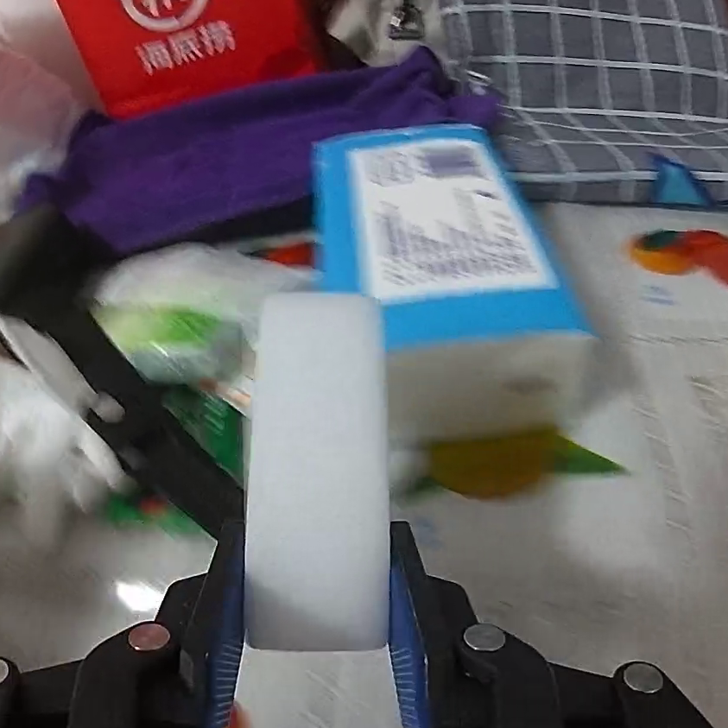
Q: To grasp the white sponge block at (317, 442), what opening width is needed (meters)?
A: 0.028 m
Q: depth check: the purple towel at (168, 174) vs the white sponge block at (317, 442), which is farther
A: The purple towel
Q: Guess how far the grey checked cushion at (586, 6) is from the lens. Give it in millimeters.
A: 290 mm
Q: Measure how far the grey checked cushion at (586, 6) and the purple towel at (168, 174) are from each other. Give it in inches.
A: 14.8 in
